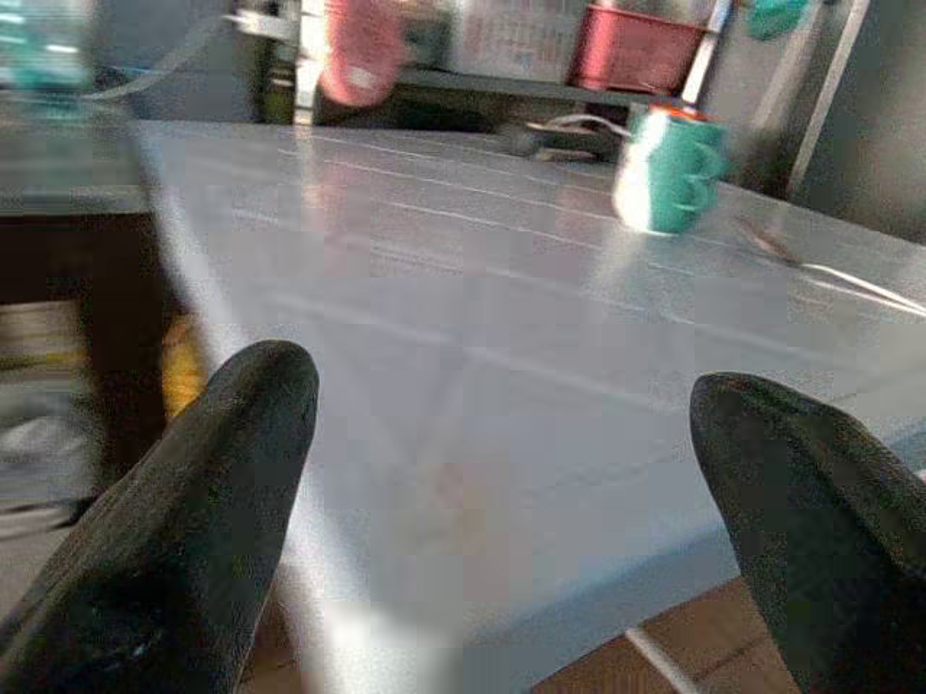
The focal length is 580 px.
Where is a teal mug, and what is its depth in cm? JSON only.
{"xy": [673, 162], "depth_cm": 47.0}
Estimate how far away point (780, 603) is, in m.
0.07
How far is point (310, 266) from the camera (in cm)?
33.8
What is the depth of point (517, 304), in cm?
32.9
